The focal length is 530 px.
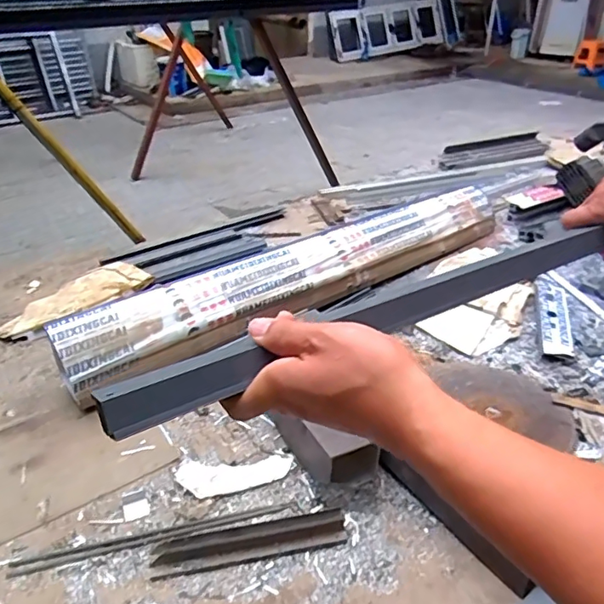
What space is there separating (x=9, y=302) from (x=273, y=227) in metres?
0.623

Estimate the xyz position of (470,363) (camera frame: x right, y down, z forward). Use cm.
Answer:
(30.6, 11.2, 95.9)

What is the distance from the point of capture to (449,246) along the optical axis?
4.023ft

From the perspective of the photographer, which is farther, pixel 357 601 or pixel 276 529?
pixel 276 529

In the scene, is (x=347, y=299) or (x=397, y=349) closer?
(x=397, y=349)

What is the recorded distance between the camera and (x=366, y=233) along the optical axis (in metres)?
1.119

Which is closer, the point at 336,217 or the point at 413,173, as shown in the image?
the point at 336,217

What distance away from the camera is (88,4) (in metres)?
2.111

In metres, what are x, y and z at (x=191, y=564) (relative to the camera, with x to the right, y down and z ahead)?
(-0.129, 0.308, 0.620)

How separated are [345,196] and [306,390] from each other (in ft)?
3.974

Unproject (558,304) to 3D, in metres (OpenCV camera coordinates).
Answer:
(0.504, 0.004, 1.040)

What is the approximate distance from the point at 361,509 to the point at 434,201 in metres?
0.778

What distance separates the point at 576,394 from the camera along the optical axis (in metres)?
0.865

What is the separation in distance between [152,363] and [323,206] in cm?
75.7

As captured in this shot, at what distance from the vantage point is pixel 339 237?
1088 mm

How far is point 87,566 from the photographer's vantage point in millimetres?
622

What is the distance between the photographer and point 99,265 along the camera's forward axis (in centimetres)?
117.0

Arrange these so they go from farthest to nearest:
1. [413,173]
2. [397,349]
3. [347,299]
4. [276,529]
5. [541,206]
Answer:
1. [413,173]
2. [541,206]
3. [347,299]
4. [276,529]
5. [397,349]

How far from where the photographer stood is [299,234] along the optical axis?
132.6 cm

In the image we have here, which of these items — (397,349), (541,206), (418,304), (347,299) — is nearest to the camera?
(397,349)

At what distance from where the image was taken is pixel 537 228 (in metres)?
1.285

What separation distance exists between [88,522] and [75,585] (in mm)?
80

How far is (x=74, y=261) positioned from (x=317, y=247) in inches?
23.29
